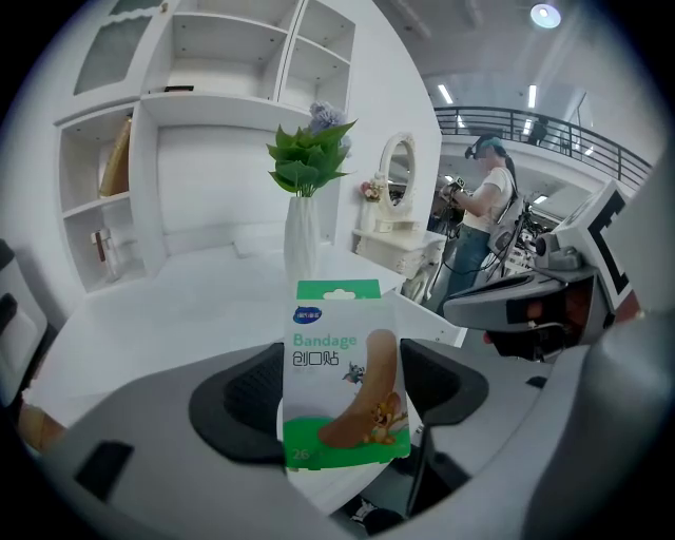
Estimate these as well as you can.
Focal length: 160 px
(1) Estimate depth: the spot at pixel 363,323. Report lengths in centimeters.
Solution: 9.3cm
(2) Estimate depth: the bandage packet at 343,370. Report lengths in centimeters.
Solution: 7.8cm
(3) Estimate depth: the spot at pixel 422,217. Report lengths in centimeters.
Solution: 187.6cm
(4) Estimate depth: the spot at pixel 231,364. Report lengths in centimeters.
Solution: 5.4cm
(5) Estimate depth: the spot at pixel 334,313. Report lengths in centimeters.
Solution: 9.4cm
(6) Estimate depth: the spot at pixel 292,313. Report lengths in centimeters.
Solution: 9.1cm
